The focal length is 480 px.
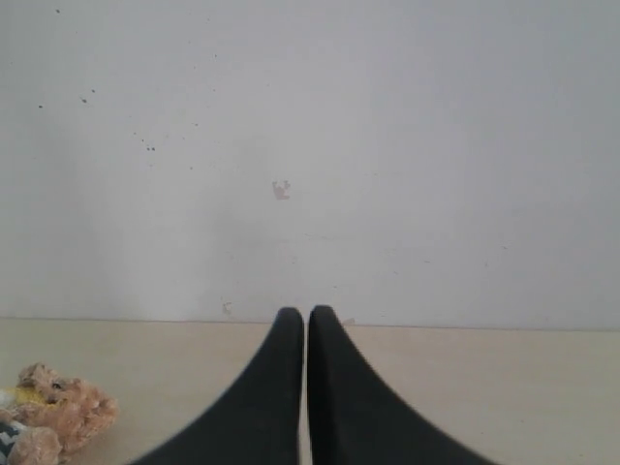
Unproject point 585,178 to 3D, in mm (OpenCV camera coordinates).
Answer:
(343, -42, 598)

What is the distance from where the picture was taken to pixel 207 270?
773 mm

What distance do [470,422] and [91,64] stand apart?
67.0cm

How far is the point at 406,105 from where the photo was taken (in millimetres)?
610

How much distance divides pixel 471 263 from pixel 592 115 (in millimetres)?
238

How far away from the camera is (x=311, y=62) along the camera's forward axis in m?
0.613

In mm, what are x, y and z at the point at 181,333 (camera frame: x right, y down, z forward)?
(-215, 205, 809)

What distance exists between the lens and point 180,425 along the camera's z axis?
1.938 ft

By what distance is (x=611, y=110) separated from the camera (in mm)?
564

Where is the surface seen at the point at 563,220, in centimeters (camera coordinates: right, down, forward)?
(33.0, 1.0, 62.4)

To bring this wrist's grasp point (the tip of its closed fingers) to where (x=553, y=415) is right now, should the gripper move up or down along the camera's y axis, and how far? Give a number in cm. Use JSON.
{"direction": "down", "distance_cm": 19.1}

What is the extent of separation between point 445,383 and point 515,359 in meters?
0.104

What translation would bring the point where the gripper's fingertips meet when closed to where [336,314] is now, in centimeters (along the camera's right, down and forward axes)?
(4.4, 12.7, 62.5)

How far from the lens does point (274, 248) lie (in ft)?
2.396

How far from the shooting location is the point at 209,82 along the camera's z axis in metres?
0.650

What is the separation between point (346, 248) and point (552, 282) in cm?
28.5

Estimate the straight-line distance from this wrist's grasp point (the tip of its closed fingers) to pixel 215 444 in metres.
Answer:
0.059

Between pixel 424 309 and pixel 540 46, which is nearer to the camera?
pixel 540 46

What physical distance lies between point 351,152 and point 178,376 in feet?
1.324

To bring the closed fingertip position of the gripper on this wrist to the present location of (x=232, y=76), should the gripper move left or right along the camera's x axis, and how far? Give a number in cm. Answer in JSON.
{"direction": "left", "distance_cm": 10.2}

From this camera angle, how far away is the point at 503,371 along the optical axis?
612 mm

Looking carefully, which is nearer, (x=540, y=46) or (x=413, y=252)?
(x=540, y=46)

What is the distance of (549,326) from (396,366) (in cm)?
22.8

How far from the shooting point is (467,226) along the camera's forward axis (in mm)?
656

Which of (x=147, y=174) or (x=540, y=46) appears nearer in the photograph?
(x=540, y=46)
